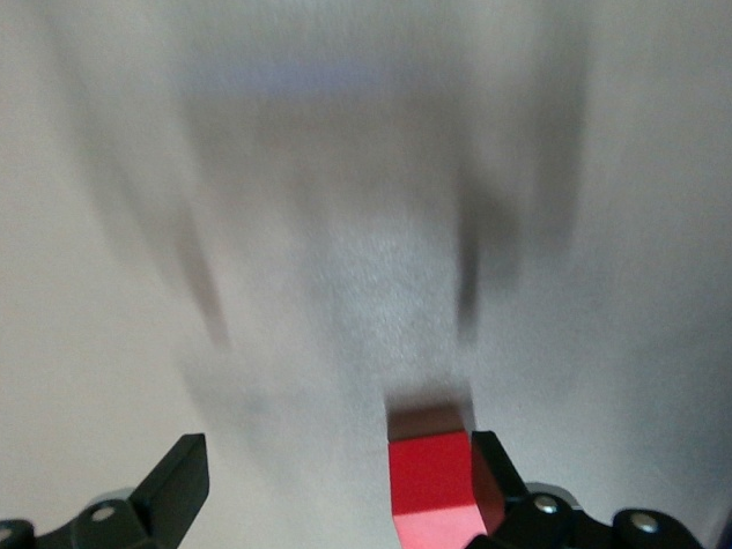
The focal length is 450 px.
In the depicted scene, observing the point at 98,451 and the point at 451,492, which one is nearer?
the point at 451,492

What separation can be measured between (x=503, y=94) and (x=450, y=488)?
0.14 meters

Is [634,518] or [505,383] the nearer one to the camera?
[634,518]

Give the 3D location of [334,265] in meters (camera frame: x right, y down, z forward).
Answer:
(-0.011, -0.003, 0.158)

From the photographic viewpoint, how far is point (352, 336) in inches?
6.81

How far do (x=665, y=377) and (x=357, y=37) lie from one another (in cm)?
17.4

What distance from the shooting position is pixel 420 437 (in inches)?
7.80

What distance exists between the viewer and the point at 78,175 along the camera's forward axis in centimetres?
14.4

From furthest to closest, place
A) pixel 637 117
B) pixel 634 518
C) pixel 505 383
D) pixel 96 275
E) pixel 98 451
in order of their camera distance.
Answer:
pixel 98 451 > pixel 505 383 > pixel 96 275 > pixel 637 117 > pixel 634 518

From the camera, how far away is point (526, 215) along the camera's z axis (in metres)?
0.15

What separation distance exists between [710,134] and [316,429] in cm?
18.0

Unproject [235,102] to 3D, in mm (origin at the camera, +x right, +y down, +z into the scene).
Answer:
(-39, -51, 133)

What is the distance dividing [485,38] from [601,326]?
112mm

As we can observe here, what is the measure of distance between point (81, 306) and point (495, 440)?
0.511 feet

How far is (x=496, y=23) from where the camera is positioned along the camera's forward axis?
0.12m

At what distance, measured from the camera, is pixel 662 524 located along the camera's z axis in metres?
0.09

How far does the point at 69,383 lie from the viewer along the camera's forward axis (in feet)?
0.61

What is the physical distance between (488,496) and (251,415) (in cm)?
10.9

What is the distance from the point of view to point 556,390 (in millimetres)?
184

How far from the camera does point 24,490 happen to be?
0.22m

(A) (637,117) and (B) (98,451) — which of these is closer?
(A) (637,117)

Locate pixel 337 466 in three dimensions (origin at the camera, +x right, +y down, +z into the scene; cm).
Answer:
(-1.4, 9.0, 20.9)

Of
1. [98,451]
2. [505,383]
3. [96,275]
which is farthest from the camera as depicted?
[98,451]
